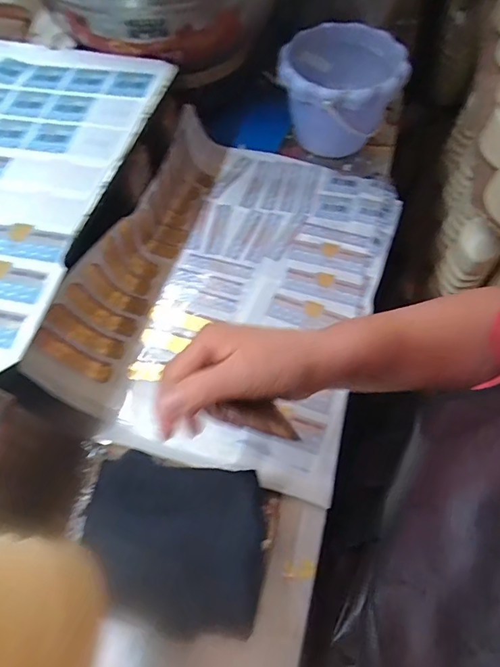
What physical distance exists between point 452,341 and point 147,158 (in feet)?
1.212

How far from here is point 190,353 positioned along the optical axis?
306 millimetres

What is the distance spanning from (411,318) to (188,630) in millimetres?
289

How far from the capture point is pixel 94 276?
48.9 cm

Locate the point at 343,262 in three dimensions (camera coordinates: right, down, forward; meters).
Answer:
(0.114, -0.086, 0.539)

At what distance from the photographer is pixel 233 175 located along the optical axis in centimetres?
63.2

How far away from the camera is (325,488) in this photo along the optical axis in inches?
16.27

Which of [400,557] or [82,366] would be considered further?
[82,366]

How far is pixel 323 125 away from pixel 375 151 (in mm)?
123

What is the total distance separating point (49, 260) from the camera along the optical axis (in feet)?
1.291

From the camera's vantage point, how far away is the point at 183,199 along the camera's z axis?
0.598 metres

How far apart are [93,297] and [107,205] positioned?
0.350 feet

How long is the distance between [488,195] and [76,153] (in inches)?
20.82

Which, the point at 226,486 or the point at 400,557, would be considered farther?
the point at 226,486

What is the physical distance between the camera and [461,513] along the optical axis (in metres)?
0.254

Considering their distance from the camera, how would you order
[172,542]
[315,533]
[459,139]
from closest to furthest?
[172,542]
[315,533]
[459,139]

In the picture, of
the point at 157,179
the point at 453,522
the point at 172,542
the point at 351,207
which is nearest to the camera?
the point at 453,522

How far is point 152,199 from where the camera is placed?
528 mm

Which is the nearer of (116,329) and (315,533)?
(315,533)

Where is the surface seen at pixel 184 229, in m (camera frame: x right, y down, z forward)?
(-0.085, -0.136, 0.578)

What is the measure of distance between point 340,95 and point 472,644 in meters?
0.524

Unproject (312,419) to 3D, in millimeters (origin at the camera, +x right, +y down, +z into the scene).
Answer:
(63, 87, 449)

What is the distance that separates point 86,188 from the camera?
42.6 centimetres
